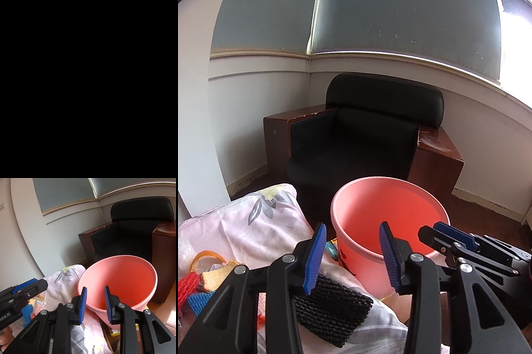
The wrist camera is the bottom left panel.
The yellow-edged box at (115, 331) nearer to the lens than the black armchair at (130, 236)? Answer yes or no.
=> yes
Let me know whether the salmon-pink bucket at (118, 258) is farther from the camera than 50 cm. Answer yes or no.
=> no
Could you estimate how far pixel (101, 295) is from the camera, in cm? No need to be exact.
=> Approximately 35 cm.
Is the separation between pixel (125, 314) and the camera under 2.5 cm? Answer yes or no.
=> no
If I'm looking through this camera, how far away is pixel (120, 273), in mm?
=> The depth is 326 mm.
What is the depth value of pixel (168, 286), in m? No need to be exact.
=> 0.37 m or so.
